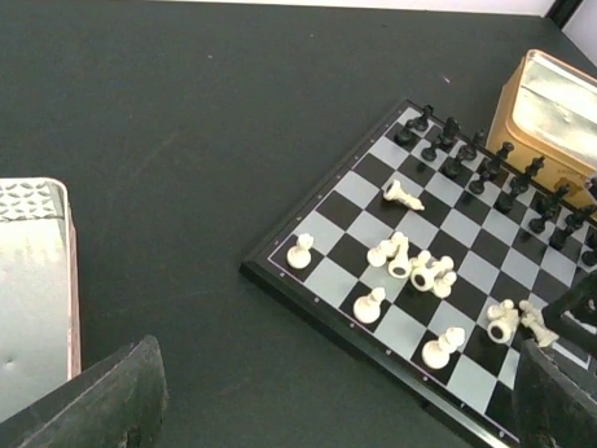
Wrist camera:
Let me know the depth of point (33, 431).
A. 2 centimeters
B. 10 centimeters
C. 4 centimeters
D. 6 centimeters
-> D. 6 centimeters
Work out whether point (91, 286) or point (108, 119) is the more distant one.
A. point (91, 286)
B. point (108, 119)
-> B. point (108, 119)
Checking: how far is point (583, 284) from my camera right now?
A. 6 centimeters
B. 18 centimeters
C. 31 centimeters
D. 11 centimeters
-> C. 31 centimeters
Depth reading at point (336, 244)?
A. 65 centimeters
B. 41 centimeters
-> B. 41 centimeters
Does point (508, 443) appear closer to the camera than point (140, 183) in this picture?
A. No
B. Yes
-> B. Yes
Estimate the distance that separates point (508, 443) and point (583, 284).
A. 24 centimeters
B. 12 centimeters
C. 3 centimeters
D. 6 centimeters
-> B. 12 centimeters
